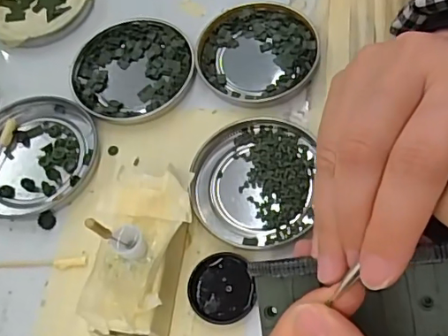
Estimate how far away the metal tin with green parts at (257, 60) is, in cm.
34.1
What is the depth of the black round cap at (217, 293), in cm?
27.2
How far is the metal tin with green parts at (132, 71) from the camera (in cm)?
34.2
